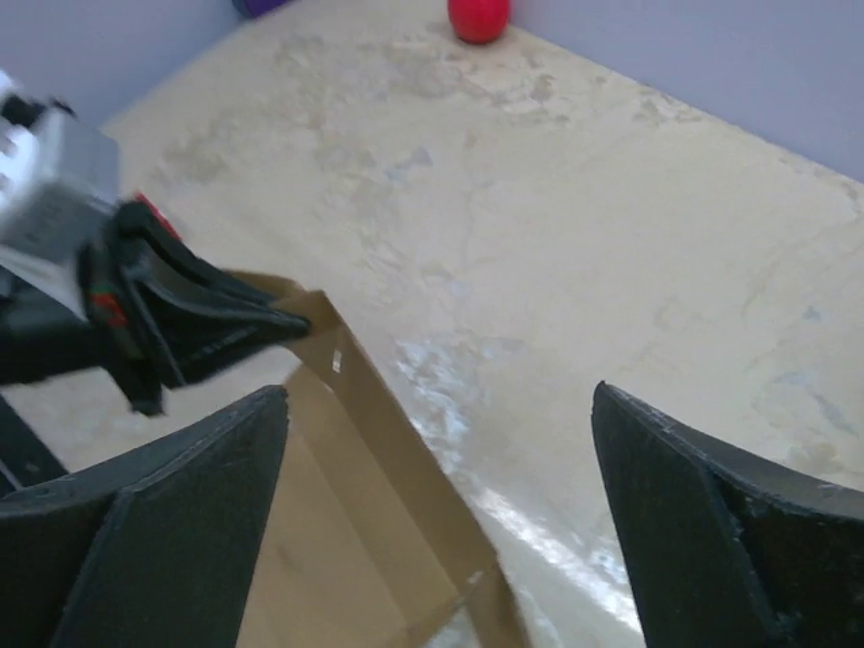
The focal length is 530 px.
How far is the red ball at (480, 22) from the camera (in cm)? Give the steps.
Physical span ~ 6.7 cm
Edges: (451, 22), (506, 22)
Apparent span = 506 - 451 = 55 px
Distance = focal length * physical span / apparent span = 530 * 6.7 / 55 = 64.6 cm
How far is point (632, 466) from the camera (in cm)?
11.6
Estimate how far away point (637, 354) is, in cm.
47.1
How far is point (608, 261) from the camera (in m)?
0.515
